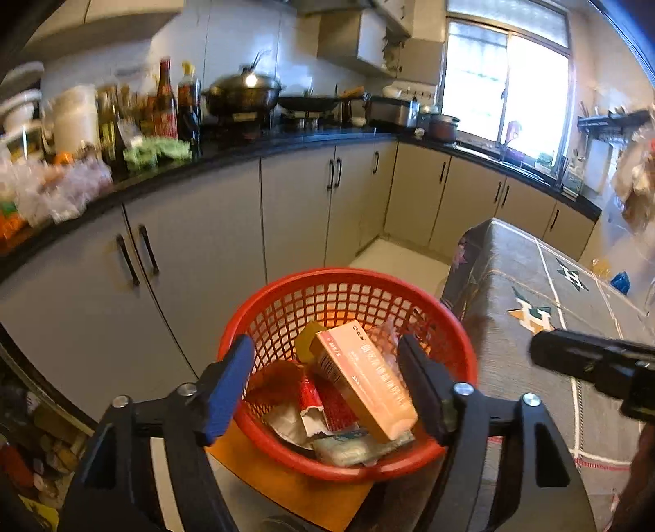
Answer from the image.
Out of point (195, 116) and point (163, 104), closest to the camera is point (163, 104).
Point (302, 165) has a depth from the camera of 79 cm.
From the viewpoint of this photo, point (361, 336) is 21 cm away.
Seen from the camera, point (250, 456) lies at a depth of 24 cm.
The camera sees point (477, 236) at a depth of 54 cm.
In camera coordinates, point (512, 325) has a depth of 21 cm.
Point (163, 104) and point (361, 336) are 73 cm apart.
